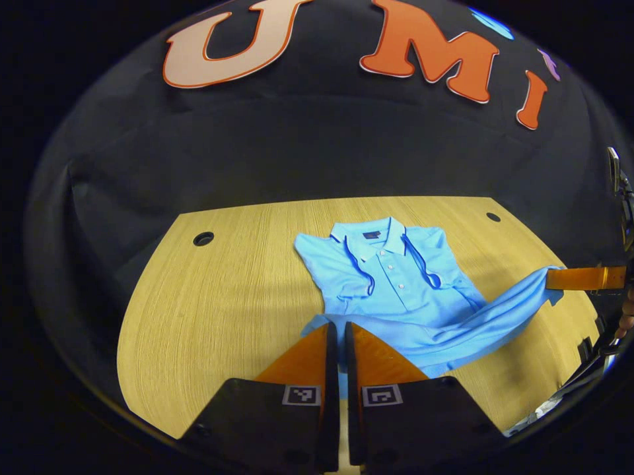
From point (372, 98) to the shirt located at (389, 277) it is 16in.
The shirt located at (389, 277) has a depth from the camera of 14in.
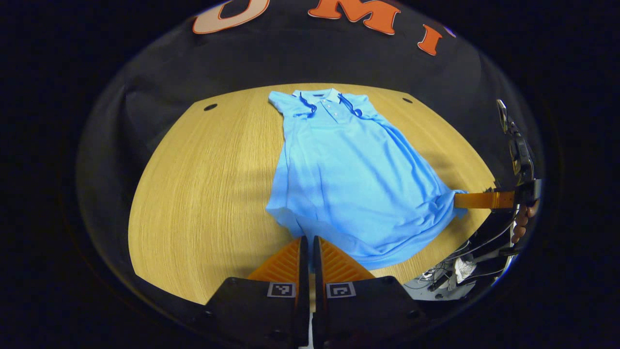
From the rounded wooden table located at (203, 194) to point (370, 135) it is 15in.
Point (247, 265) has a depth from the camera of 6in.
